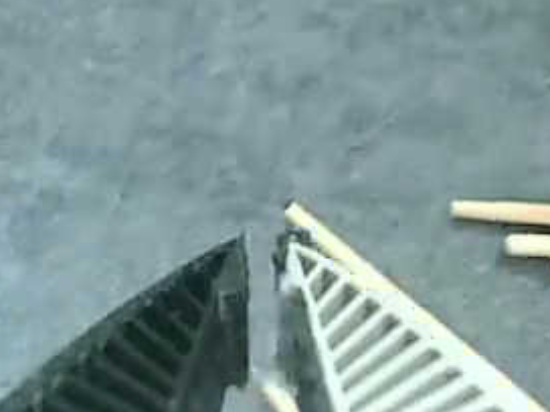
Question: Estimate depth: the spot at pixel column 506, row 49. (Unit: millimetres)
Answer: From the viewpoint of this photo, the spot at pixel column 506, row 49 is 259 millimeters away.

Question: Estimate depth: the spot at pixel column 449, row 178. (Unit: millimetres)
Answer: From the viewpoint of this photo, the spot at pixel column 449, row 178 is 259 millimeters away.

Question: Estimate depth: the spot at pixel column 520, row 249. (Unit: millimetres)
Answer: From the viewpoint of this photo, the spot at pixel column 520, row 249 is 253 millimeters away.

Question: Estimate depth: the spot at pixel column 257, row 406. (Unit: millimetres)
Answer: From the viewpoint of this photo, the spot at pixel column 257, row 406 is 259 millimeters away.

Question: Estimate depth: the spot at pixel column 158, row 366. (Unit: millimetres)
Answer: From the viewpoint of this photo, the spot at pixel column 158, row 366 is 106 millimeters away.

